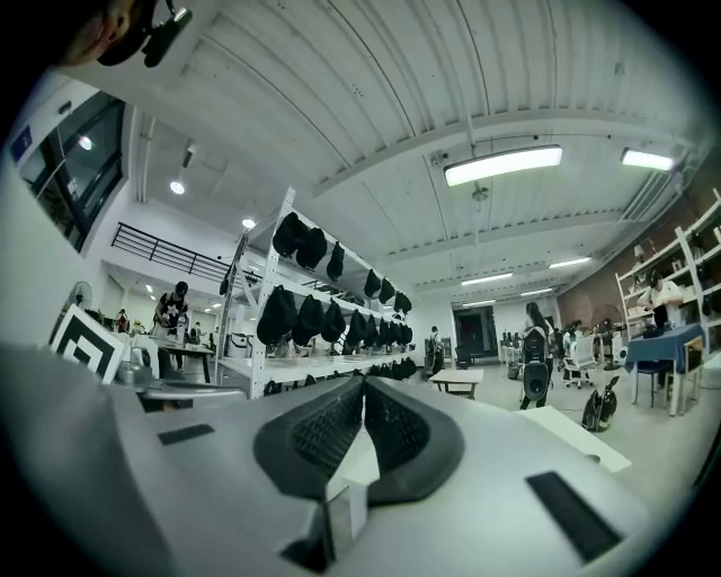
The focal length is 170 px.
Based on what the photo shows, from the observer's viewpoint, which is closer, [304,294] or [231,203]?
[304,294]

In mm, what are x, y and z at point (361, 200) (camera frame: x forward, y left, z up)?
(2041, 54, 1204)

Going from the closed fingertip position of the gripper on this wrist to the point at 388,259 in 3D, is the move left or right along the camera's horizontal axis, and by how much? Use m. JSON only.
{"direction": "right", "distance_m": 0.467}

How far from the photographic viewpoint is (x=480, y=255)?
3.246 meters

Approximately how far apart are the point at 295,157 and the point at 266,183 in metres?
0.534

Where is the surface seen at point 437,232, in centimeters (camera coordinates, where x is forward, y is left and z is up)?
(265.6, -122.6, 101.5)

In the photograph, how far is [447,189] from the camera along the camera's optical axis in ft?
5.883

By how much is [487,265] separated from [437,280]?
1.413 m

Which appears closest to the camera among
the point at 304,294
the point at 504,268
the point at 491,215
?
the point at 304,294

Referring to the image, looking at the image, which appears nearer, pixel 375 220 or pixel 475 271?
pixel 375 220

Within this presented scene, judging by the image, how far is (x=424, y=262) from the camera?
11.980 feet

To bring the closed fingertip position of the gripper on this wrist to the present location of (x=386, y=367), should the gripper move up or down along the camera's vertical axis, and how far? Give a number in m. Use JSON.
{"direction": "down", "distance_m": 0.631}

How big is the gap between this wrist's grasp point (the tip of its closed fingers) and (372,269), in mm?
1432

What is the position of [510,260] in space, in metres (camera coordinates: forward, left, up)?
(3.372, -3.570, 0.780)

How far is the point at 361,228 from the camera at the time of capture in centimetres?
260.3

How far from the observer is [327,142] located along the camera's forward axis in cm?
128.1

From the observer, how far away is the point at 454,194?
1848 mm

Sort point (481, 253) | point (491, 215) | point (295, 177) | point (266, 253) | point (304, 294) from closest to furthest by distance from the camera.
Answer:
point (304, 294), point (266, 253), point (295, 177), point (491, 215), point (481, 253)

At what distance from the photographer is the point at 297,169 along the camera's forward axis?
1.540 meters

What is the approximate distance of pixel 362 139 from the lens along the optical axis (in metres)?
1.270

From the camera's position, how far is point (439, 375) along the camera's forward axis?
90.25 inches

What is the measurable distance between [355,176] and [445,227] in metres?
1.734

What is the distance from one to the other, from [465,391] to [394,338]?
5.441ft

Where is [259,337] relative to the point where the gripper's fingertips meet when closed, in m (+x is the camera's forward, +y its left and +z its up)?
(0.495, 0.414, -0.126)

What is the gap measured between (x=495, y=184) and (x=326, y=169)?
6.677 ft

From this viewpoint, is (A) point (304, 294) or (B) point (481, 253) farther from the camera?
(B) point (481, 253)

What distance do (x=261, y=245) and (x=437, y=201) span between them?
2120 mm
